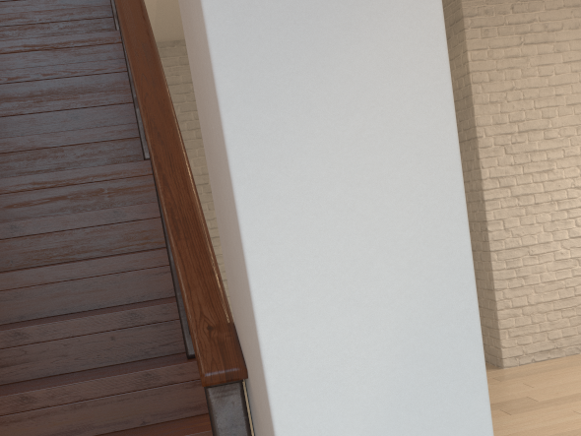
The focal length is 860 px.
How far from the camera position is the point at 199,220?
2.36 meters

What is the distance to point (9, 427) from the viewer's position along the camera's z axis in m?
2.83

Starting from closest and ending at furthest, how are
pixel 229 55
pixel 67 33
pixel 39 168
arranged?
pixel 229 55, pixel 39 168, pixel 67 33

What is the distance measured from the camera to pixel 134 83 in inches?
117

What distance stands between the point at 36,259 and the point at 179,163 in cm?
127

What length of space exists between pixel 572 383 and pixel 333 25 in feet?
14.6

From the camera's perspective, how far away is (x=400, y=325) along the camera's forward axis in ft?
5.46

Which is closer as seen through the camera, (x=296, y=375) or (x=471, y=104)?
(x=296, y=375)

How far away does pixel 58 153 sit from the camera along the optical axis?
410 cm

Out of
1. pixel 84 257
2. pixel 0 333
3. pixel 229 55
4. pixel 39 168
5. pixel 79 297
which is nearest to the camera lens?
pixel 229 55

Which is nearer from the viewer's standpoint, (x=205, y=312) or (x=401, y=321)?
(x=401, y=321)

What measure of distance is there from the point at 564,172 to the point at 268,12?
5.14m

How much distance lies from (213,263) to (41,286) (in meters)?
1.35

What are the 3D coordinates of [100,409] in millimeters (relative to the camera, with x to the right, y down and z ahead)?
(-635, 642, 2880)

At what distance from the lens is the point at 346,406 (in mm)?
1644

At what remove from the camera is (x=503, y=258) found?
6250mm

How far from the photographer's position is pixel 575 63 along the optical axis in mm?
6370

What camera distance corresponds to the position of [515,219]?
627 cm

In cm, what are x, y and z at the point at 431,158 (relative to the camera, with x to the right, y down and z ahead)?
(27, -11, 168)

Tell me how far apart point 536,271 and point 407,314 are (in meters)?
4.90

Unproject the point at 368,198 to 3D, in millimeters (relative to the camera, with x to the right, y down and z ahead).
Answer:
(150, -36, 1660)

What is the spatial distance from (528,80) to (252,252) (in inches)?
202

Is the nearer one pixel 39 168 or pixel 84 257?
pixel 84 257
